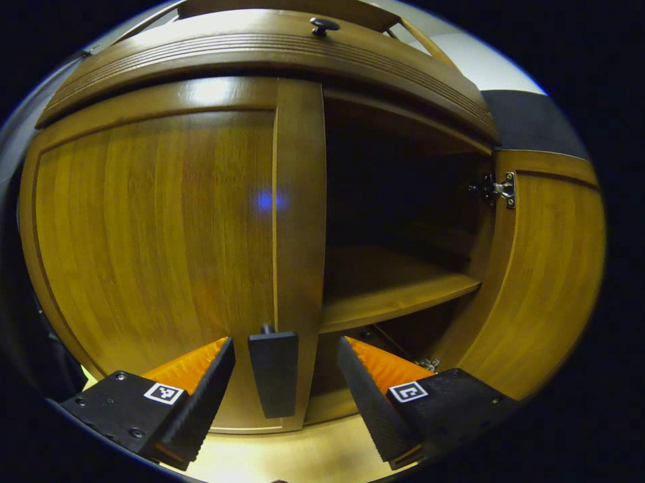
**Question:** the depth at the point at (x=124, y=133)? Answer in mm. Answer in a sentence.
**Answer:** The camera is separated from the point at (x=124, y=133) by 74 mm.

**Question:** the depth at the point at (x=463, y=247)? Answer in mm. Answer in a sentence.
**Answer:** The camera is separated from the point at (x=463, y=247) by 286 mm.

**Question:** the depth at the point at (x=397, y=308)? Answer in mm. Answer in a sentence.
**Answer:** The camera is separated from the point at (x=397, y=308) by 205 mm.

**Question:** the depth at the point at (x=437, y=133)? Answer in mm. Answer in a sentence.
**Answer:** The camera is separated from the point at (x=437, y=133) by 173 mm.

